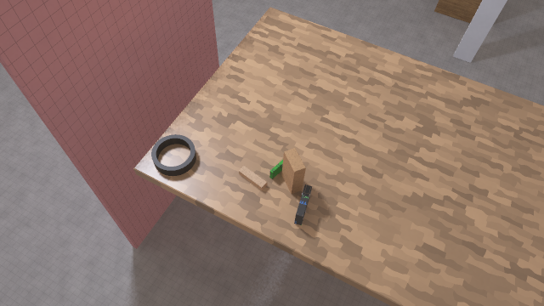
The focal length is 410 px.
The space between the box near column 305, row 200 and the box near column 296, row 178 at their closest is 0.9 cm.
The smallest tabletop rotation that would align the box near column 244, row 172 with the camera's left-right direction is 39 deg.
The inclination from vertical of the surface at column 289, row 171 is 1 deg.
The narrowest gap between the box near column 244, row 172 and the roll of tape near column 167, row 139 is 10.4 cm.
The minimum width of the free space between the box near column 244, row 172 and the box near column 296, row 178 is 4.0 cm.
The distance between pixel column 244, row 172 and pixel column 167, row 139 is 19.4 cm.
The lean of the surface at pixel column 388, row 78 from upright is 90 deg.
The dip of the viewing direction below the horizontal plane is 57 deg.
